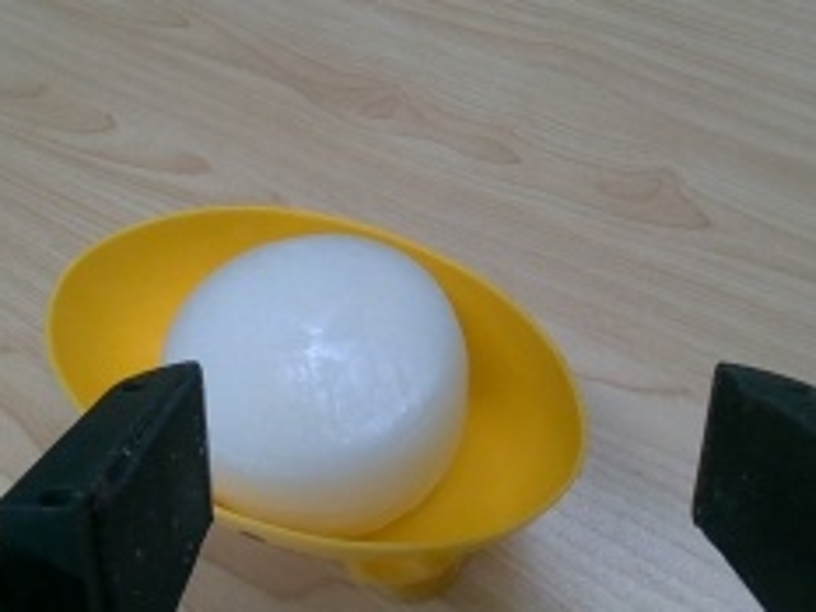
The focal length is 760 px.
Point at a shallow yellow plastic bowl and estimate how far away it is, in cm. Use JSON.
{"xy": [127, 285], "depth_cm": 19.0}
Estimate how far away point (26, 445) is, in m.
0.224
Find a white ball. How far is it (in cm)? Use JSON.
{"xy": [316, 326], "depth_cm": 15.6}
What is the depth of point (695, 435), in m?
0.207
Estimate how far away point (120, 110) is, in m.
0.301
